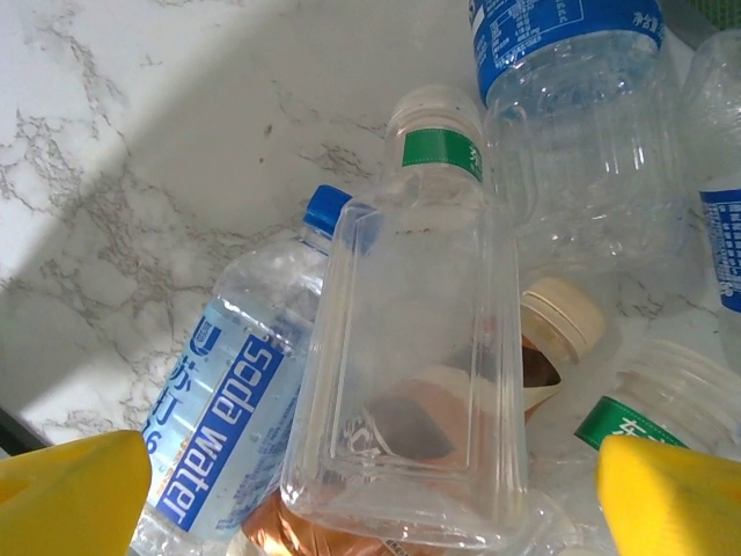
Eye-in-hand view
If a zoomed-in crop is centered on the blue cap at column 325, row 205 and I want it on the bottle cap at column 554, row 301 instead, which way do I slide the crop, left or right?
right
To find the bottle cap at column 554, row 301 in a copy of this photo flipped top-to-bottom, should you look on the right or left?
right
